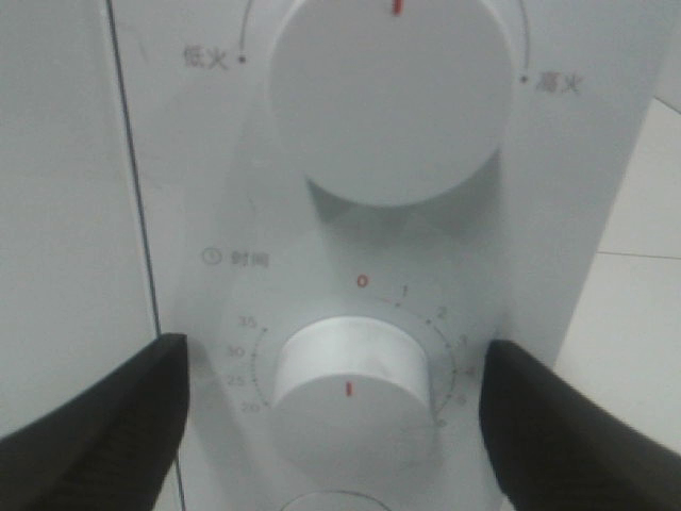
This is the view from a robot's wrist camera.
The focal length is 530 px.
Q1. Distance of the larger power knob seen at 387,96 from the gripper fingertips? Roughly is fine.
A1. 0.07 metres

